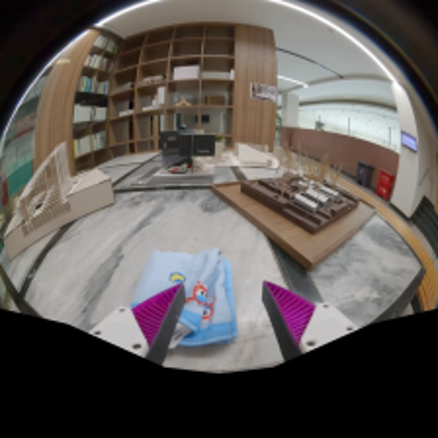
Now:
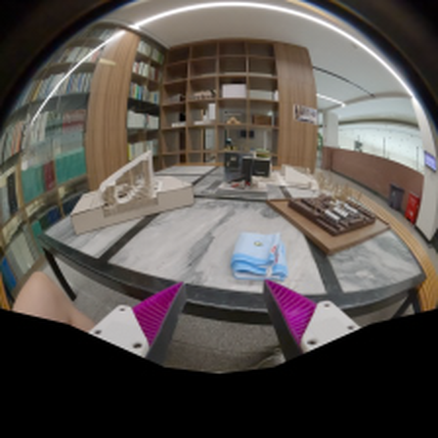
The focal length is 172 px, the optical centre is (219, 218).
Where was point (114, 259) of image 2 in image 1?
[27, 294]
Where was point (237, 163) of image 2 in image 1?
[177, 143]
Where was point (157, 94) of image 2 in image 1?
[106, 84]
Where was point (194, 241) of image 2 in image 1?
[97, 265]
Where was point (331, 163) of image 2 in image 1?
[290, 142]
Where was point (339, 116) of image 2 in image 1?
[300, 97]
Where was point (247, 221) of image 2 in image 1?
[178, 222]
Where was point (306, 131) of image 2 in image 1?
[263, 110]
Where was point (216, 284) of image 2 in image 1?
hidden
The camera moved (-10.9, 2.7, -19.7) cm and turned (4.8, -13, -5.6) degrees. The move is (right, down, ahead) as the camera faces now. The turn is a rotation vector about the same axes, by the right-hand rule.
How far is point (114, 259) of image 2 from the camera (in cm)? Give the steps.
In image 1: (27, 294)
Lens distortion: too large to triangulate
Depth by eye: about 39.6 cm
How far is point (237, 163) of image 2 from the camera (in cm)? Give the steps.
In image 1: (177, 143)
Lens distortion: too large to triangulate
Depth by eye: about 104.9 cm
